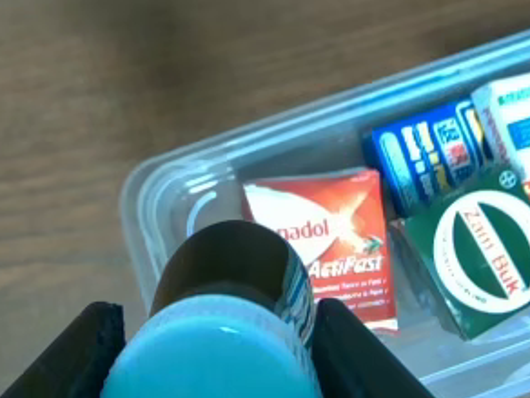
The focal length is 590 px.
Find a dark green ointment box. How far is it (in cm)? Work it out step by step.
Pixel: (481, 248)
Edge pixels: (450, 193), (517, 312)
Span in the image = √((517 − 450)² + (312 − 193)²) = 137 px
Real span ≈ 6.1 cm
Distance = focal length × real span / span in the image = 590 × 6.1 / 137 = 26.3 cm
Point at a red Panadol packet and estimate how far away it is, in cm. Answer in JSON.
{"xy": [320, 211], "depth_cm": 29.2}
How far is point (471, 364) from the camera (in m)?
0.31
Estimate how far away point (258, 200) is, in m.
0.29
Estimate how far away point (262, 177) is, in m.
0.33
